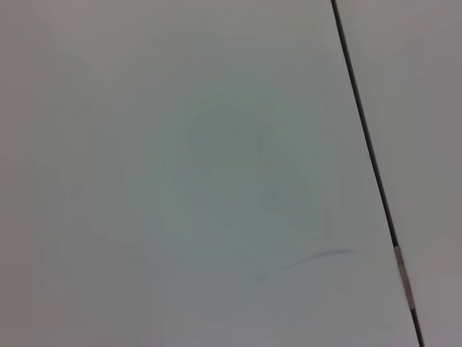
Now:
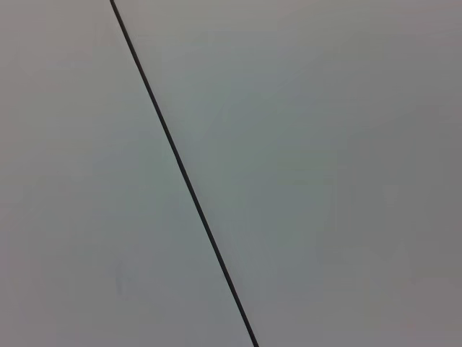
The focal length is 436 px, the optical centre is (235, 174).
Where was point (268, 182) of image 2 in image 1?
[441, 55]
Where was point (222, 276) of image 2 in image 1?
[366, 154]
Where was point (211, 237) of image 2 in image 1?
[361, 111]
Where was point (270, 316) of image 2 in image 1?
[412, 202]
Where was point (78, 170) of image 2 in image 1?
[229, 22]
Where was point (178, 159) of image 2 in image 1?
[337, 19]
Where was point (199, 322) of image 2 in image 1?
[335, 195]
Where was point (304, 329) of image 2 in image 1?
[450, 222]
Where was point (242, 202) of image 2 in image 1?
[403, 75]
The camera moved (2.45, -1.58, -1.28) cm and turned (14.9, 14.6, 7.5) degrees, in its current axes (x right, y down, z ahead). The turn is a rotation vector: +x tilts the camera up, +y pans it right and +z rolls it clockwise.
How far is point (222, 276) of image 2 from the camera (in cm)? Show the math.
In image 1: (366, 154)
Lens distortion: small
Corrected for the turn = (366, 154) rotated by (-14.9, -14.6, -7.5) degrees = (256, 258)
Disparity in x = 256 - 222 = 34 px
Pixels from centre = 256 - 235 = 21 px
Depth = (focal length × move right - pixels from centre × move ahead) / disparity = (436 × 2.45 - 21 × (-1.28)) / 34 = (1068.2 - (-26.88)) / 34 = 1095.08 / 34 = 32.2 cm
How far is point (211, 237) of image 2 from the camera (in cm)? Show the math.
In image 1: (361, 111)
Lens distortion: small
Corrected for the turn = (361, 111) rotated by (-14.9, -14.6, -7.5) degrees = (244, 217)
Disparity in x = 244 - 211 = 33 px
Pixels from centre = 244 - 235 = 9 px
Depth = (focal length × move right - pixels from centre × move ahead) / disparity = (436 × 2.45 - 9 × (-1.28)) / 33 = (1068.2 - (-11.52)) / 33 = 1079.72 / 33 = 32.7 cm
